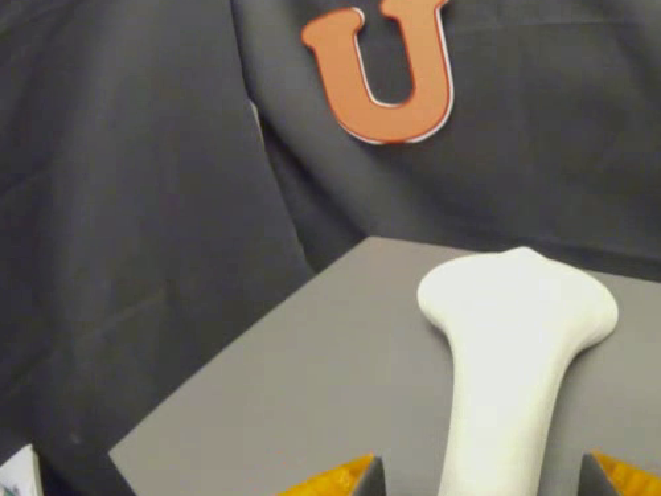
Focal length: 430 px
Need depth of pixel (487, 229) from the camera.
~60.6 centimetres

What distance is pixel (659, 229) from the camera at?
~41.9 centimetres

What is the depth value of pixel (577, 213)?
~49.4 centimetres

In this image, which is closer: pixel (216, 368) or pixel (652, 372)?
pixel (652, 372)

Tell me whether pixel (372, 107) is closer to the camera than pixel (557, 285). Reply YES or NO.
NO

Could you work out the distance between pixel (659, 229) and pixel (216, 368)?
~52.7 centimetres

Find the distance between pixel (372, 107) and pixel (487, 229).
~28.0 centimetres

